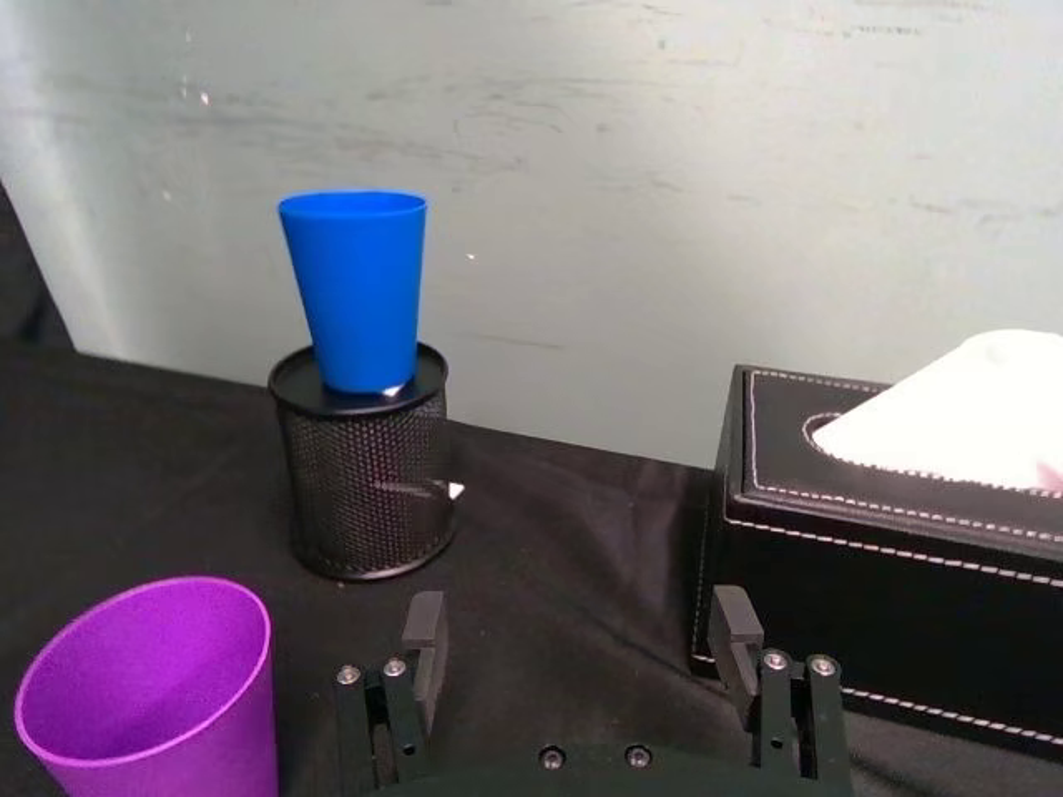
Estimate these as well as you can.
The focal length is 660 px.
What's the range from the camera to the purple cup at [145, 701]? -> Approx. 214 millimeters.
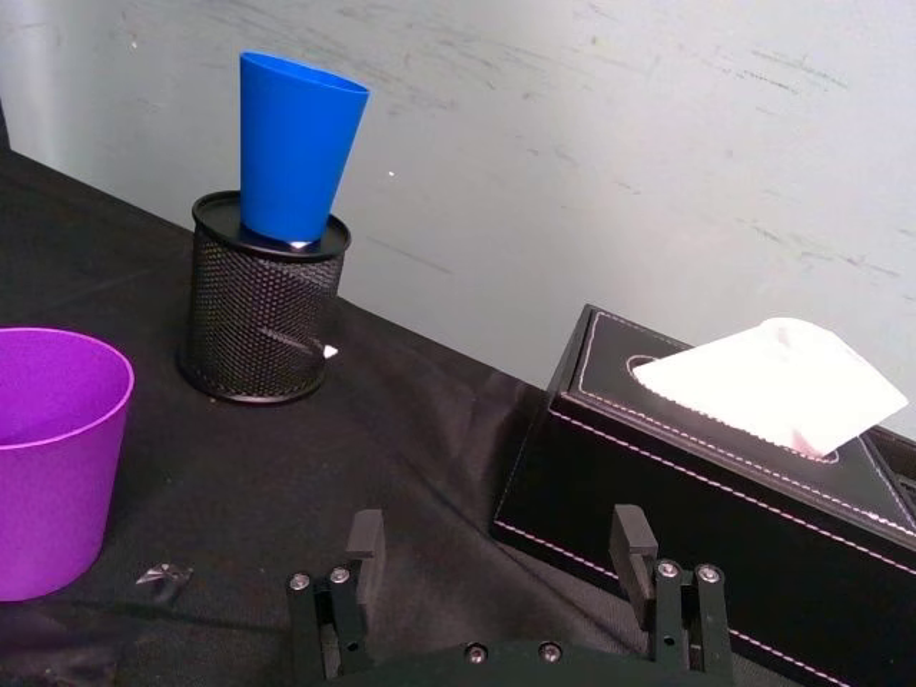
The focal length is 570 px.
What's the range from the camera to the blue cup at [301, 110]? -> Approx. 257 millimeters.
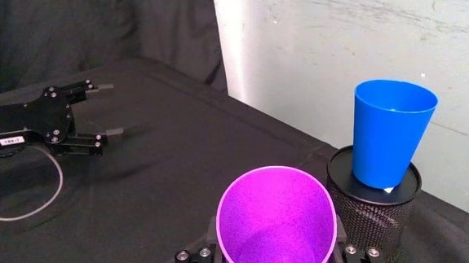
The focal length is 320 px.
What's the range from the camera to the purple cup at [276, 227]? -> Approx. 176 millimeters.
